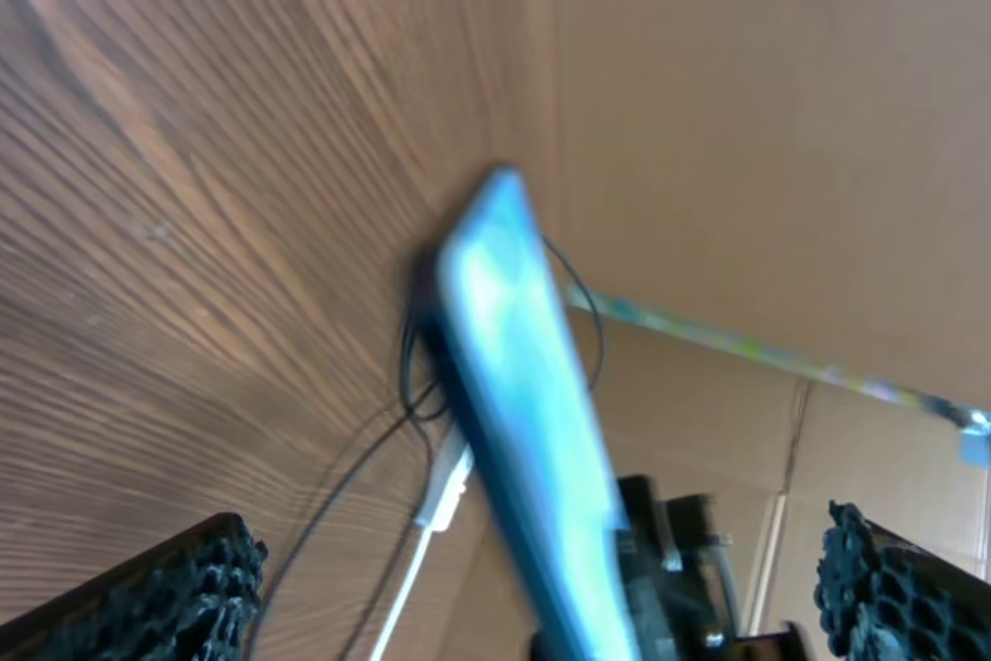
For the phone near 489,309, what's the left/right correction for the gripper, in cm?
0.7 centimeters left
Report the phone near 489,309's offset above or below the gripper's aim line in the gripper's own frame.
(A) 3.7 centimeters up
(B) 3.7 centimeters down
(A) 3.7 centimeters up
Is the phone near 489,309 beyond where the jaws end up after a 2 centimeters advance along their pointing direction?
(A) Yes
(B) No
(B) No
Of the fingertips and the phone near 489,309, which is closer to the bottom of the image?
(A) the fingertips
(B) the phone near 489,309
(A) the fingertips
